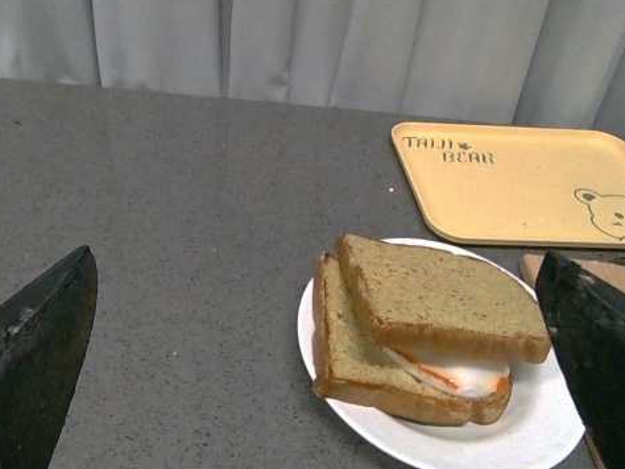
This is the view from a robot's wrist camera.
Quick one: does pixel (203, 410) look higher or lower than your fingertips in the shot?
Lower.

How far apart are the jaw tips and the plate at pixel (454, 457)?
10.9 inches.

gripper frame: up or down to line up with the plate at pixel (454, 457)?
Down.

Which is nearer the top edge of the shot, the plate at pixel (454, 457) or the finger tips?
The finger tips.

